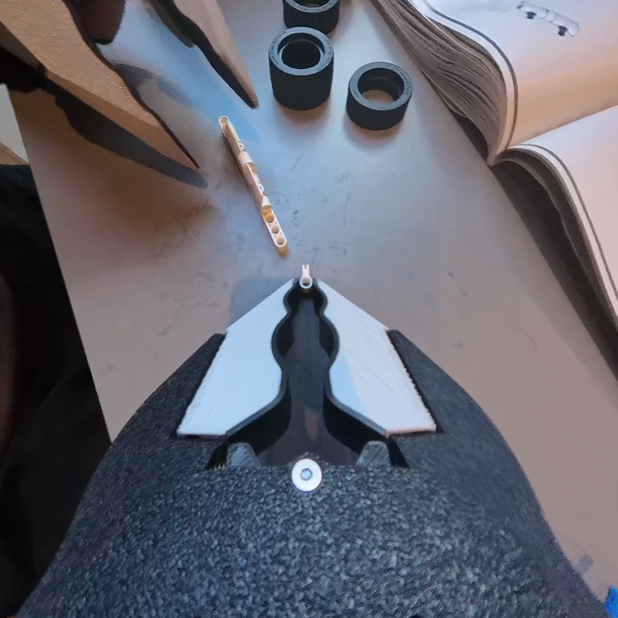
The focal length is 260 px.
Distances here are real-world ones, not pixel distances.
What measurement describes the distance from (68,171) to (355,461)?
0.835 ft

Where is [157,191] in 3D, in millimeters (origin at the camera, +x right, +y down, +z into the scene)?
(-99, -77, 170)

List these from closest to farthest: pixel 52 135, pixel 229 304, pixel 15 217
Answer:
pixel 229 304, pixel 52 135, pixel 15 217

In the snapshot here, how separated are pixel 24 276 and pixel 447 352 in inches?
14.42

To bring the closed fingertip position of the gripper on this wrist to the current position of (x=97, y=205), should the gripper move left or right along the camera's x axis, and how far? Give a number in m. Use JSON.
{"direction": "left", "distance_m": 0.136}

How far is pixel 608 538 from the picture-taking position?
0.412ft

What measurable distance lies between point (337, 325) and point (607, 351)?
165 millimetres

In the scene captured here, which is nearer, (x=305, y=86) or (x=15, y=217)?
(x=305, y=86)

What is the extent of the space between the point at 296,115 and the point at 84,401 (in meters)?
0.291

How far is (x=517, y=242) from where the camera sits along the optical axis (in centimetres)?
16.2

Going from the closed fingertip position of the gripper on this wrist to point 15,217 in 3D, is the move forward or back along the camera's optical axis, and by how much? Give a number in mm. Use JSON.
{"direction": "forward", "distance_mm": 111}

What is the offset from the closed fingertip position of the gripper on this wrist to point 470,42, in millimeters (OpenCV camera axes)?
(97, -145, 3)

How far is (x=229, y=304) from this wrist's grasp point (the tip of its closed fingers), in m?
0.048

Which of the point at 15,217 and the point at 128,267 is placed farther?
the point at 15,217

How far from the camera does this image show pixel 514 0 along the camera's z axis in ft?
0.530

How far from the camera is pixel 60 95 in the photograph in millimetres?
187

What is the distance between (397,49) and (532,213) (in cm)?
15.9

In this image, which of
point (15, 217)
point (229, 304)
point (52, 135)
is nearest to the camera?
point (229, 304)

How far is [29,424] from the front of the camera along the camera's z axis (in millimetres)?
212

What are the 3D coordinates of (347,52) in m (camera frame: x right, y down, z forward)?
(0.029, -0.195, 0.197)

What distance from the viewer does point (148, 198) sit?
0.169 meters

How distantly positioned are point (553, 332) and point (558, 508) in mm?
89

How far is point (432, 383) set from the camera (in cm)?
7.6

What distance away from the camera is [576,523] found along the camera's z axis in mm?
127

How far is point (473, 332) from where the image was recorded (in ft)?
0.489

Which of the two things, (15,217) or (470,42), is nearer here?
(470,42)

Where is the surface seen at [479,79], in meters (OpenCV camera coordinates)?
(0.103, -0.139, 0.157)
